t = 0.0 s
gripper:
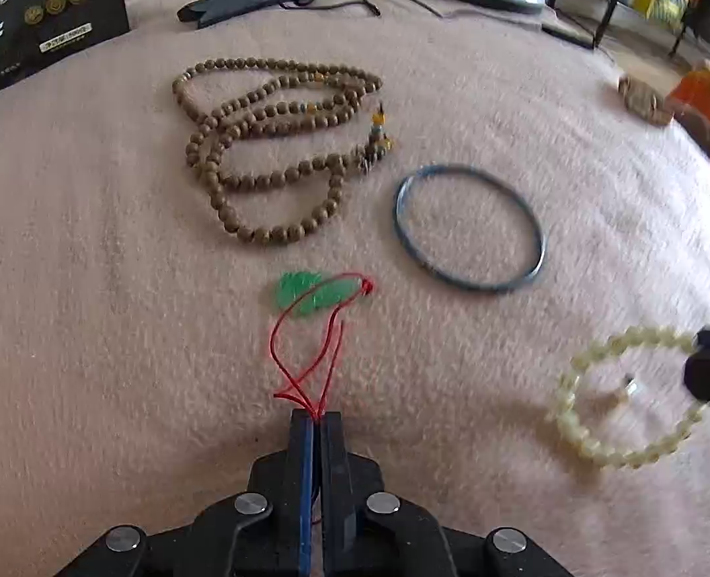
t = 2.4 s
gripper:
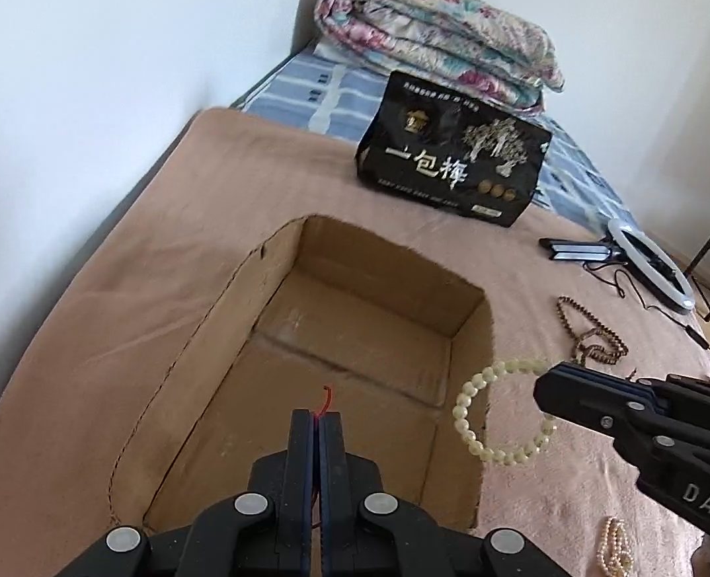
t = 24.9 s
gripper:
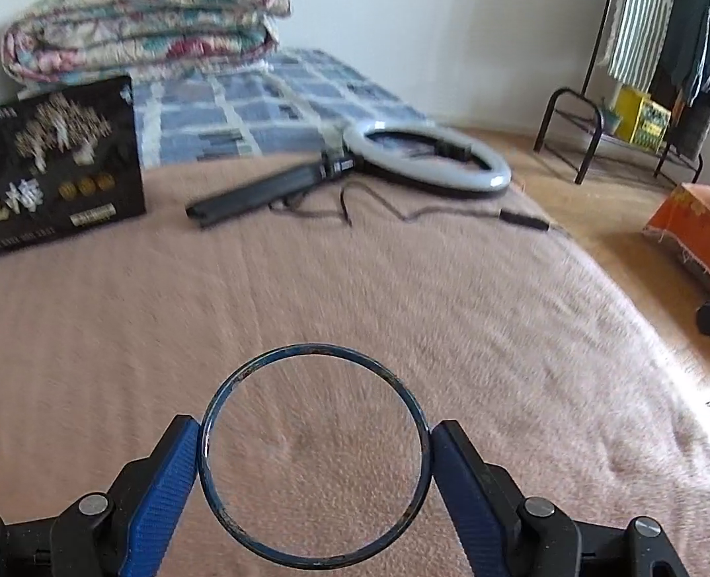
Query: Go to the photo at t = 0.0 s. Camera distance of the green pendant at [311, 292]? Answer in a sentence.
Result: From where the picture was taken, the green pendant at [311, 292] is about 144 millimetres away.
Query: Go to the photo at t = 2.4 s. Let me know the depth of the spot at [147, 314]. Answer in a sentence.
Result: The image puts the spot at [147, 314] at a depth of 280 millimetres.
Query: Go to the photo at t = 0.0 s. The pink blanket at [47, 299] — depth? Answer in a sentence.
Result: Measured from the camera, the pink blanket at [47, 299] is 129 millimetres away.
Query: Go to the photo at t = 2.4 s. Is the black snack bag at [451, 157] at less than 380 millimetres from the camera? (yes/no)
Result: No
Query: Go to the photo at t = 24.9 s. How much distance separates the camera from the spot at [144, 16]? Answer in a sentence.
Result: The distance between the lens and the spot at [144, 16] is 729 millimetres.
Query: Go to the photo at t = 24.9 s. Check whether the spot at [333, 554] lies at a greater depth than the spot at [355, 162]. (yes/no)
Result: No
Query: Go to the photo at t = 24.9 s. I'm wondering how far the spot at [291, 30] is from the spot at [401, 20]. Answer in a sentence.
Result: The spot at [401, 20] and the spot at [291, 30] are 458 millimetres apart.
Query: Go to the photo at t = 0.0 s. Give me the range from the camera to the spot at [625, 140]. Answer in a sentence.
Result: The depth of the spot at [625, 140] is 247 millimetres.
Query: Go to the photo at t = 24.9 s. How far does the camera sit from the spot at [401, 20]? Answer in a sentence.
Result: The estimated depth of the spot at [401, 20] from the camera is 1409 millimetres.
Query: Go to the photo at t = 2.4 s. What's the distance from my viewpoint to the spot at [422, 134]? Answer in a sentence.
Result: The spot at [422, 134] sits 463 millimetres from the camera.
